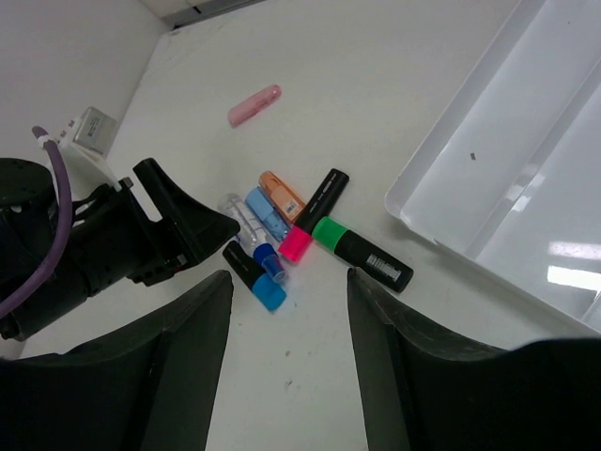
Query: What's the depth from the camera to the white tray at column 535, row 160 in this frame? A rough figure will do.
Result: 0.29 m
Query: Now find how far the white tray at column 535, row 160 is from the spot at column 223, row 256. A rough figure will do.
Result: 0.33 m
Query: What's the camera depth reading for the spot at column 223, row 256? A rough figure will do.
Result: 0.45 m
